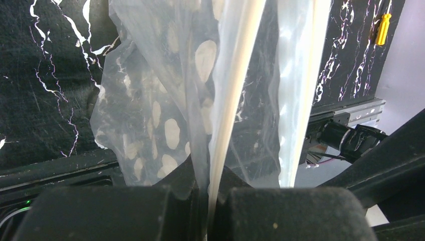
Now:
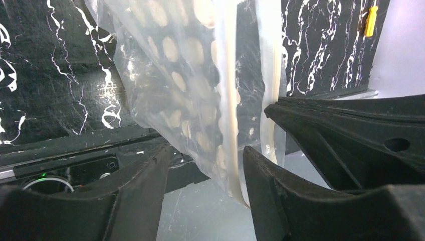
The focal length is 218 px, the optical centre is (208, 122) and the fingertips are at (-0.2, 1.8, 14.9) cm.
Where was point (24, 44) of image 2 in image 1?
[3, 58]
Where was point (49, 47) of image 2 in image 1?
[33, 62]
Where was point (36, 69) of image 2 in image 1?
[18, 86]
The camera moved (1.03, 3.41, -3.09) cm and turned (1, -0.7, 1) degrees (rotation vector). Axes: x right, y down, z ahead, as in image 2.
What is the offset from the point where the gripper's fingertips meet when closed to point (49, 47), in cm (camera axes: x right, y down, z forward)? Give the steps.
Same point in image 1: (33, 62)
Lens distortion: small
With the camera's turn undone = (33, 62) rotated by (-1, 0.7, -1) degrees = (37, 70)
Parallax in y = 70 - 47 = 23 px
Pixels from centre = 70 - 122 = -52 px
Depth = (focal length * move down - pixels from centre * move ahead) / parallax = (218 * 3.41 - (-52) * (-3.09)) / 23 = (743.38 - 160.68) / 23 = 582.7 / 23 = 25.3 cm
Right of the camera ~ -18.8 cm
Down from the camera ~ -8.8 cm
Offset = (right, down, depth) - fingertips = (-18.8, -8.8, 25.3) - (-0.2, 1.8, 14.9) = (-18.6, -10.6, 10.4) cm
Between the fingers? no
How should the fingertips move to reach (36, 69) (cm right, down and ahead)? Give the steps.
Same point in image 1: (18, 86)
Lens distortion: small
With the camera's turn undone = (18, 86) rotated by (-1, 0.7, -1) degrees = (23, 94)
Parallax in y = 94 - 69 = 25 px
Pixels from centre = 94 - 122 = -28 px
Depth = (focal length * move down - pixels from centre * move ahead) / parallax = (218 * 3.41 - (-28) * (-3.09)) / 25 = (743.38 - 86.52) / 25 = 656.86 / 25 = 26.3 cm
Right of the camera ~ -21.2 cm
Down from the camera ~ -6.6 cm
Offset = (right, down, depth) - fingertips = (-21.2, -6.6, 26.3) - (-0.2, 1.8, 14.9) = (-21.0, -8.4, 11.4) cm
Between the fingers? no
